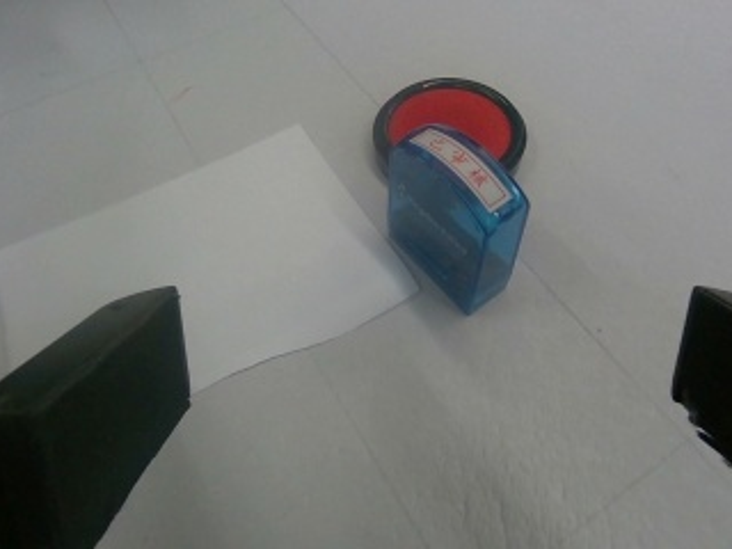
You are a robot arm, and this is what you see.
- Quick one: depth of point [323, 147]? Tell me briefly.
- In this image, the depth of point [323, 147] is roughly 240 mm.
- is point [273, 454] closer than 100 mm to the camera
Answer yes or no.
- No
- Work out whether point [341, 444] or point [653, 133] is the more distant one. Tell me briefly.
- Of the pair point [341, 444] and point [653, 133], the one farther out is point [653, 133].
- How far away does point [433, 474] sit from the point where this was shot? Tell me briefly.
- The z-distance from the camera to point [433, 474] is 162 mm.
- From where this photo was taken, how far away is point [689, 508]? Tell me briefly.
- Relative to the camera, point [689, 508] sits at a depth of 151 mm.
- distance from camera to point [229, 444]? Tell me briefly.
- The depth of point [229, 444] is 172 mm.
